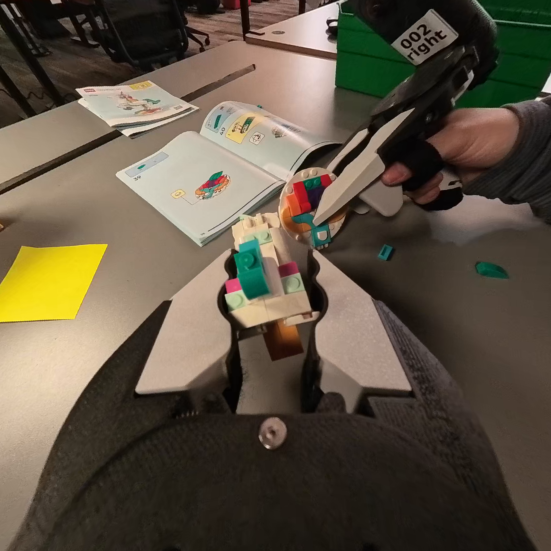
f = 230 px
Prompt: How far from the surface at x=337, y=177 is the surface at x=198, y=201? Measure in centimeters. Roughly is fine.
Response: 15 cm

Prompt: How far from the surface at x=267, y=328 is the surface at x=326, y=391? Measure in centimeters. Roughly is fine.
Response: 3 cm

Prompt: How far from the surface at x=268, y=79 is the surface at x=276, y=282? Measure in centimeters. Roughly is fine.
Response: 53 cm

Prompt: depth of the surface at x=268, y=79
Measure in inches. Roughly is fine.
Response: 18 in

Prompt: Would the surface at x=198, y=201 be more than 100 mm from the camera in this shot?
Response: yes

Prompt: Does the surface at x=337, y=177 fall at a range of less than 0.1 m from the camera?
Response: no

